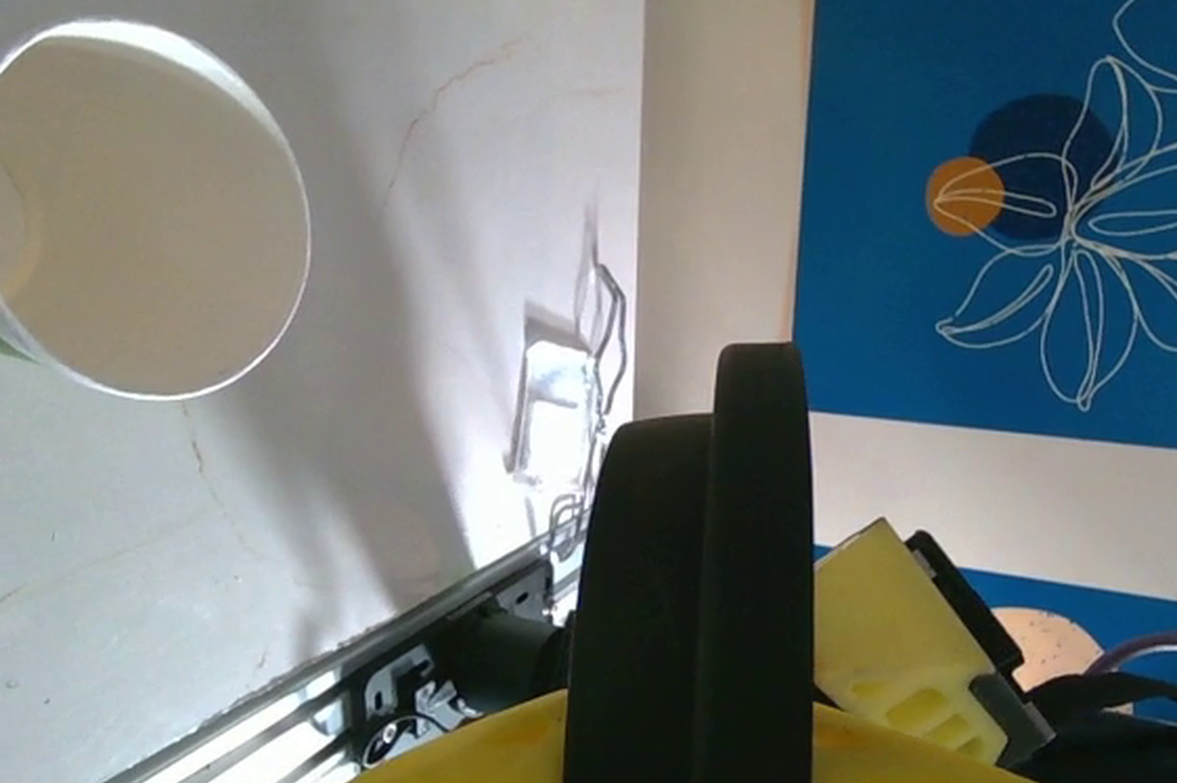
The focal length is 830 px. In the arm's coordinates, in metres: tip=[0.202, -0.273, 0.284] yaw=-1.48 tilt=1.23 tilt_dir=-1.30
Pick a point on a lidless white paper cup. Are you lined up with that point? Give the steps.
Lidless white paper cup: at (128, 204)
Spot straight below the gripper: left of the image
Gap right in the image ≈ 0.105 m
Gap up in the image ≈ 0.061 m
Image right, in the arm's axes = (cos(yaw), sin(yaw)) = (cos(-1.48), sin(-1.48)) = (0.091, -0.996)
Image up, in the arm's axes = (-sin(yaw), cos(yaw)) = (0.996, 0.091)
Move = gap right * image right + gap up * image up = 0.105 * (0.091, -0.996) + 0.061 * (0.996, 0.091) = (0.070, -0.099) m
New position = tip + move = (0.202, -0.273) + (0.070, -0.099) = (0.272, -0.372) m
Distance to move = sqrt(0.070^2 + (-0.099)^2) = 0.121 m
Lined up (within 0.02 m)? 0.121 >= 0.02, so no
